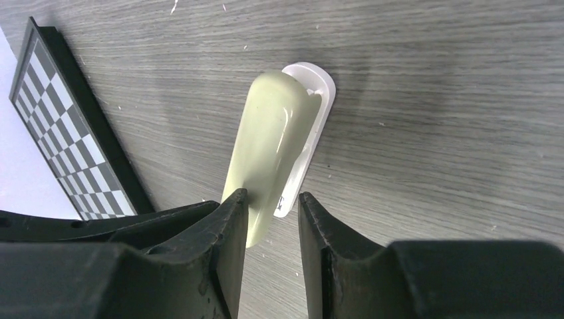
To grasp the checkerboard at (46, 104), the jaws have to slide left.
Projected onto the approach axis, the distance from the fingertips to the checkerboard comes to 217 mm.
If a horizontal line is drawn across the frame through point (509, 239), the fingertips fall above it.
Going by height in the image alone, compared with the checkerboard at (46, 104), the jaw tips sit lower.
